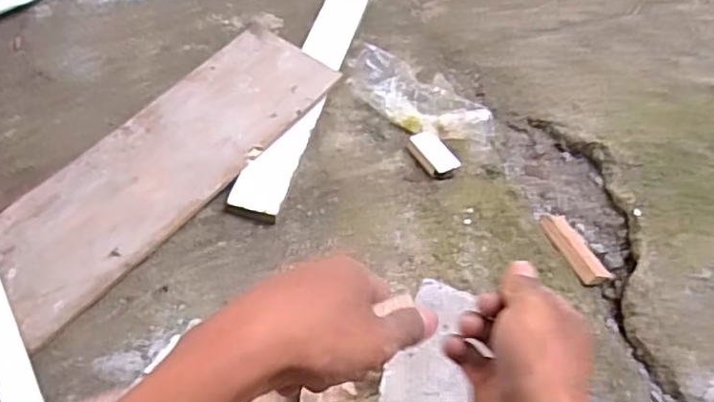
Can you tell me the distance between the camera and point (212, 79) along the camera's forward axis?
900mm

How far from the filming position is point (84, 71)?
0.96 metres

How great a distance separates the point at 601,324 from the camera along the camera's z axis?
773mm

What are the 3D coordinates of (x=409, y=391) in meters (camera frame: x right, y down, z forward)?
(0.049, 0.181, 0.601)

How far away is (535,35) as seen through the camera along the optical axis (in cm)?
108.8

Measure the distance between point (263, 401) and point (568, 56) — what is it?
2.541 ft

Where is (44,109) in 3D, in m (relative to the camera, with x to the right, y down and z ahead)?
(-0.460, -0.135, 0.903)

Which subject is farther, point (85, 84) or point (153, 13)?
point (153, 13)

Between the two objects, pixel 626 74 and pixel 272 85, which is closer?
pixel 272 85

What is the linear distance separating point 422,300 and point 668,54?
0.68 m

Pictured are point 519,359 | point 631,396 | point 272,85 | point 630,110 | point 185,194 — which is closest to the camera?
point 519,359

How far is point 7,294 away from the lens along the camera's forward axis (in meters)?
0.67

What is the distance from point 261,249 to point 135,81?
0.37m

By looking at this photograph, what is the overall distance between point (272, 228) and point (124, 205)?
187mm

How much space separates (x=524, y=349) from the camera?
1.125 feet

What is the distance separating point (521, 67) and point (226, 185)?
1.715 ft

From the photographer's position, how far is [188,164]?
0.82 meters

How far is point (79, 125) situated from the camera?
880 mm

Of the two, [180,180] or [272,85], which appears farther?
[272,85]

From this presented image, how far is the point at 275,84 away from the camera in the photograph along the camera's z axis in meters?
0.90

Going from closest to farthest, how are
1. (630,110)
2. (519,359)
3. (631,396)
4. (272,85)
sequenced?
(519,359) < (631,396) < (272,85) < (630,110)

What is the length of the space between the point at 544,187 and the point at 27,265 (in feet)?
2.30

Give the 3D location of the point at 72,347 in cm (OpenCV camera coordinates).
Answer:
(-31.3, 16.1, 66.6)
